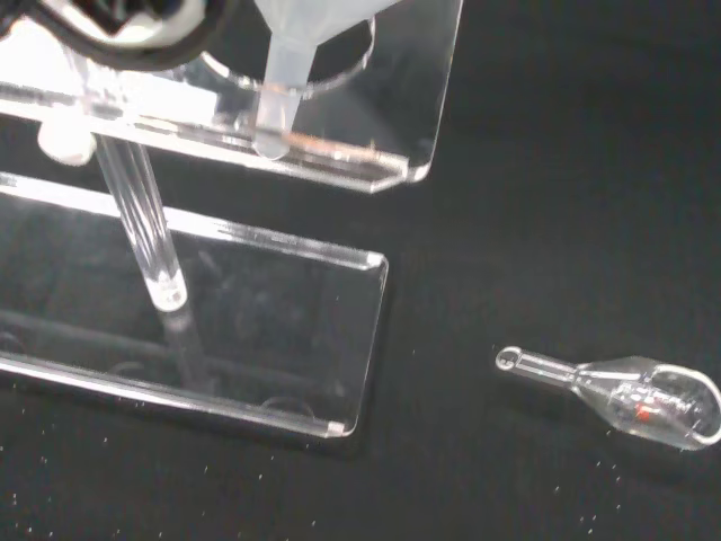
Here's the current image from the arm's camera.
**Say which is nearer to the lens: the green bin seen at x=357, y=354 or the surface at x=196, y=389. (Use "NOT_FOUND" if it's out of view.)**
NOT_FOUND

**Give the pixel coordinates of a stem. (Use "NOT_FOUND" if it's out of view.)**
x=281, y=97

